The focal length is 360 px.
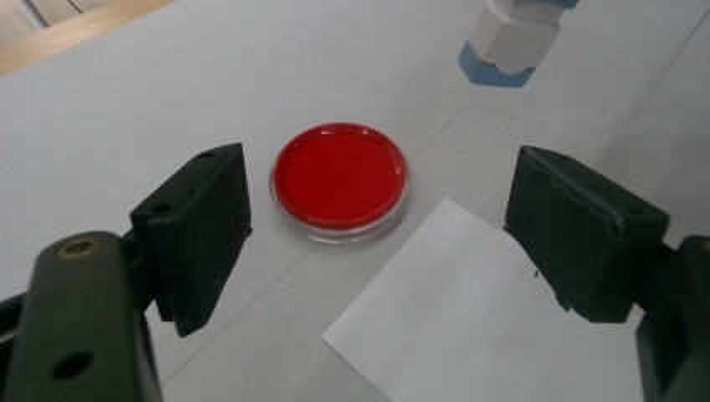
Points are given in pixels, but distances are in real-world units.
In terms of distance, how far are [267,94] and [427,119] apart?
0.120 m

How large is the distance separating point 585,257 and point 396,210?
0.138 meters

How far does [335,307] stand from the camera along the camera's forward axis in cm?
17.7

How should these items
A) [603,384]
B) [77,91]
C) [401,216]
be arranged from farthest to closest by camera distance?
[77,91] > [401,216] > [603,384]

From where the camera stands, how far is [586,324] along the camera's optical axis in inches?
6.72

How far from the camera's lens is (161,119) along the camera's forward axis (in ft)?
0.841

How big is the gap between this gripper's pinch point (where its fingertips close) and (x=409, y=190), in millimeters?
113

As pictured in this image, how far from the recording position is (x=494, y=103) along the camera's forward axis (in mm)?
263

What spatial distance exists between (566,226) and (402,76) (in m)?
0.239

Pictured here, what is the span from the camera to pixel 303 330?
171 mm

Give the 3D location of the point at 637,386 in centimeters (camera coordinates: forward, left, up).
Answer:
(15.5, -12.1, -7.9)

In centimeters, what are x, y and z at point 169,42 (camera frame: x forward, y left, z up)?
(31.3, 16.1, 13.8)

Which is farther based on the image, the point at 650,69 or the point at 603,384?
the point at 650,69

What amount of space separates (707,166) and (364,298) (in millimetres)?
232

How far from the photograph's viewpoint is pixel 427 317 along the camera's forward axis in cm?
17.3

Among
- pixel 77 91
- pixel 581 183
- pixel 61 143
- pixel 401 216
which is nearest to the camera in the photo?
pixel 581 183

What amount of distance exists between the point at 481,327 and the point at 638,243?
127mm

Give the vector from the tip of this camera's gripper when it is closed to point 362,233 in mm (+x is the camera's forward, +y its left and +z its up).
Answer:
(91, 1, -22)

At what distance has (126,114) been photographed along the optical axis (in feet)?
0.852

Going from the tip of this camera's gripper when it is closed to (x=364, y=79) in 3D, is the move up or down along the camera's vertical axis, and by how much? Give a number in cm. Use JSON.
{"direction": "up", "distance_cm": 8.9}

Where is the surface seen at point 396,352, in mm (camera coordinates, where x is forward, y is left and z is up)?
(164, -18, -68)

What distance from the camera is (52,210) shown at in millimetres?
212

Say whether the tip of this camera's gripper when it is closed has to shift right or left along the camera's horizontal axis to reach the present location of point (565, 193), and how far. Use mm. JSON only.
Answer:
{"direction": "right", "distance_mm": 34}

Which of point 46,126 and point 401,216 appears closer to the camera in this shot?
point 401,216

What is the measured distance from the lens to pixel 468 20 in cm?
32.9

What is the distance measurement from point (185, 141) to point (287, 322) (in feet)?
0.479

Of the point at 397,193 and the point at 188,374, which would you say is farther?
the point at 397,193
